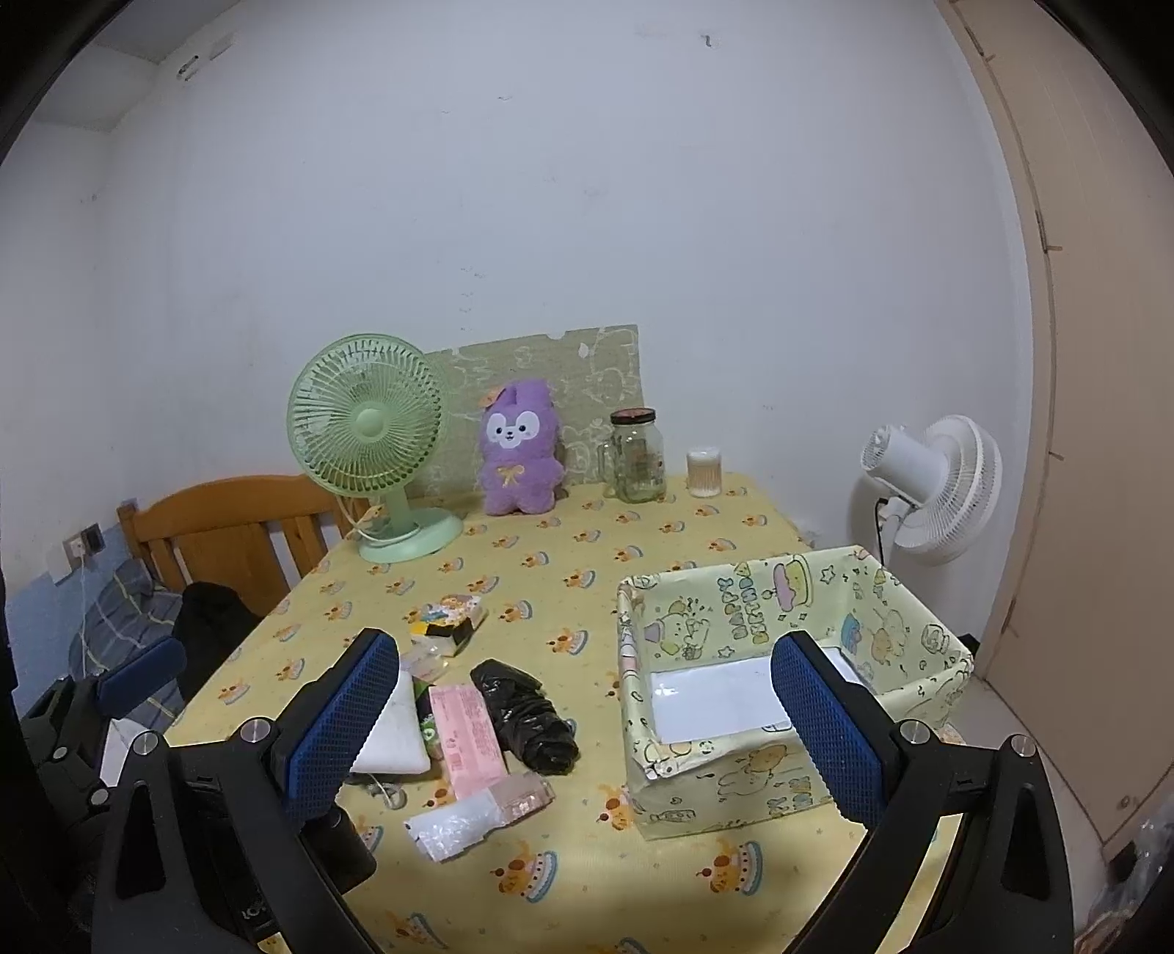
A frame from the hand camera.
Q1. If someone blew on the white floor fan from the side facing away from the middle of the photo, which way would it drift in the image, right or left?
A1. Left.

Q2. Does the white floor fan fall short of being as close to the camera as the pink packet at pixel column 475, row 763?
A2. Yes.

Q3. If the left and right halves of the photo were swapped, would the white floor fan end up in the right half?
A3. No.

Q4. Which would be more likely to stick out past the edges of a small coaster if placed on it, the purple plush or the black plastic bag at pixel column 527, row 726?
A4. The purple plush.

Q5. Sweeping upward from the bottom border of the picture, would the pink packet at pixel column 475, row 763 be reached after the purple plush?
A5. No.

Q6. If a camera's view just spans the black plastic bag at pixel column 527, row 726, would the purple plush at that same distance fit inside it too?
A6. No.

